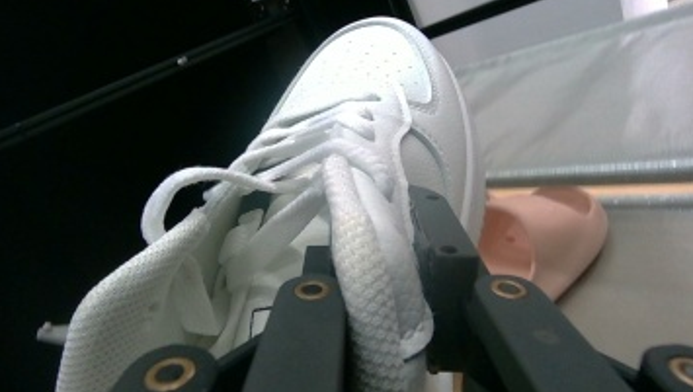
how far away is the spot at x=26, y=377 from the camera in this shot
The camera is 106.8cm from the spot at x=26, y=377.
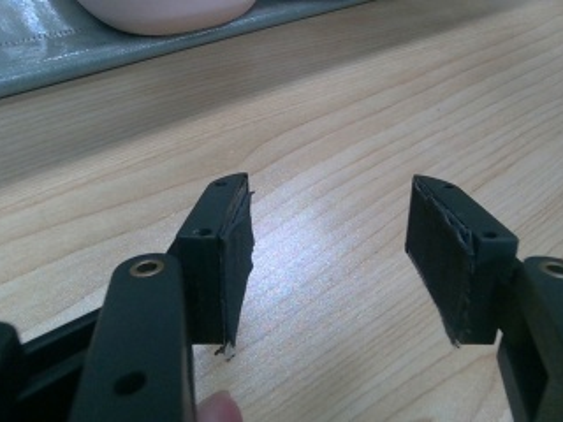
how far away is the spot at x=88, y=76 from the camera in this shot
The camera is 18.2cm from the spot at x=88, y=76.
